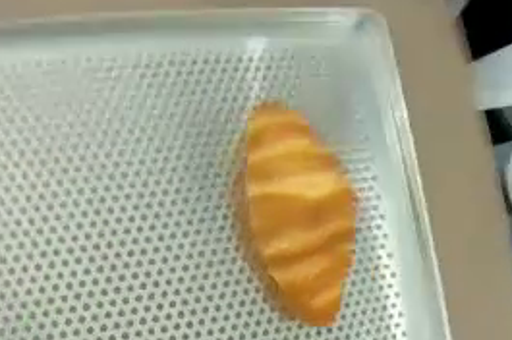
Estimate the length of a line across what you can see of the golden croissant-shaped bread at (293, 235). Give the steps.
Real size ≈ 12.5 cm
Edges: (286, 313), (304, 117)
Apparent size = sqrt((304 - 286)^2 + (313 - 117)^2) = 197 px
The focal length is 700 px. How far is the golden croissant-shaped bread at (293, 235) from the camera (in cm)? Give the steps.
Distance from the camera = focal length * real size / apparent size = 700 * 12.5 / 197 = 44.4 cm
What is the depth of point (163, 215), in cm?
43.5
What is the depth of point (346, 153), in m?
0.490
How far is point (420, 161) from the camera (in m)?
0.512
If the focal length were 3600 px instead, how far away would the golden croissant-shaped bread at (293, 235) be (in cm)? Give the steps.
Distance from the camera = focal length * real size / apparent size = 3600 * 12.5 / 197 = 228.4 cm
